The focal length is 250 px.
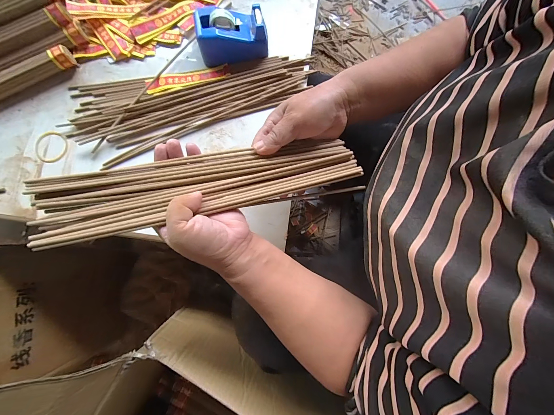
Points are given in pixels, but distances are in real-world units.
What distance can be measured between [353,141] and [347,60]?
0.62 metres

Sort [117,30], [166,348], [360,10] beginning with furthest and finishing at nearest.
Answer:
[360,10]
[117,30]
[166,348]

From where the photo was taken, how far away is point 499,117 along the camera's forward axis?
16.5cm

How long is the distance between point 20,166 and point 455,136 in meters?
0.52

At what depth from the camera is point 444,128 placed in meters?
0.20

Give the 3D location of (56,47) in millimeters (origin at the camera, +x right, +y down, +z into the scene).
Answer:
(-309, -225, 346)

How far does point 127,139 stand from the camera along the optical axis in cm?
35.6

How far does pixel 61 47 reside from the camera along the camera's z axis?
1.145ft

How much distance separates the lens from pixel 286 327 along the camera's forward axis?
0.812 feet

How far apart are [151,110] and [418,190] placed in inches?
14.21

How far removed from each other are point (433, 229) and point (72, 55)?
0.52 m

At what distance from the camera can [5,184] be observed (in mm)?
342

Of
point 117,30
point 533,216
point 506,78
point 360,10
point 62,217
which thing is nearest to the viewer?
point 533,216

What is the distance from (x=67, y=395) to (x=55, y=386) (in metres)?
0.03

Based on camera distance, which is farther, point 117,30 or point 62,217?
point 117,30

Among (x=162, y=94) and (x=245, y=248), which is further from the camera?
(x=162, y=94)

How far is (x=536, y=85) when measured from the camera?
14.5cm

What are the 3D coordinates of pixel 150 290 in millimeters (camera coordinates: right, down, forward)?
(-331, 218, 647)

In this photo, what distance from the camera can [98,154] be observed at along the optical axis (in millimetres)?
351

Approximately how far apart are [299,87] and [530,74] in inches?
10.72

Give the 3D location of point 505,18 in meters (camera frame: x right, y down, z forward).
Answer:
(0.189, -0.156, 0.203)

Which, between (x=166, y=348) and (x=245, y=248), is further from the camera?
(x=166, y=348)

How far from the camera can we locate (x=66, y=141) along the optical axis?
353 mm
